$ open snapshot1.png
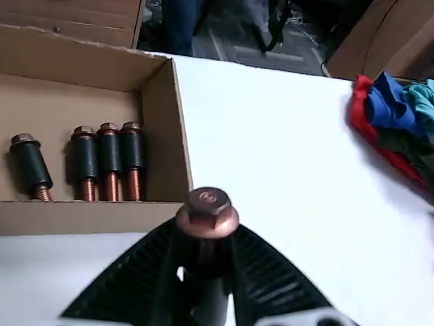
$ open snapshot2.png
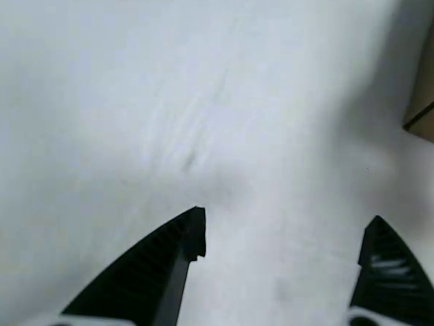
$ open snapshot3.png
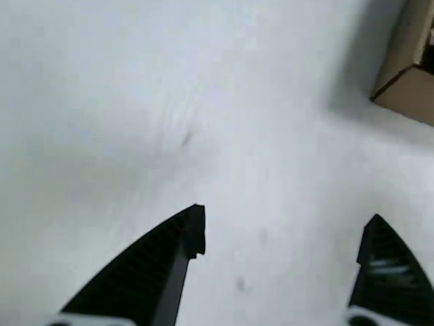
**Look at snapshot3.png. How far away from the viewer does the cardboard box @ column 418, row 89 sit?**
0.227 metres

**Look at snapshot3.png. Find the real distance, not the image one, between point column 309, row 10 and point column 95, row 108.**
0.191 metres

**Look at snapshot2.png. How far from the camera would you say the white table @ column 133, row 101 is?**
0.210 metres

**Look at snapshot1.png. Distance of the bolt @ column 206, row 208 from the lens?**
0.116 metres

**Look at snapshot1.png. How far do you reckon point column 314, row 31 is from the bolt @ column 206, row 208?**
2.422 metres

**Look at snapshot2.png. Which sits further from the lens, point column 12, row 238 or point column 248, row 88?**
point column 248, row 88

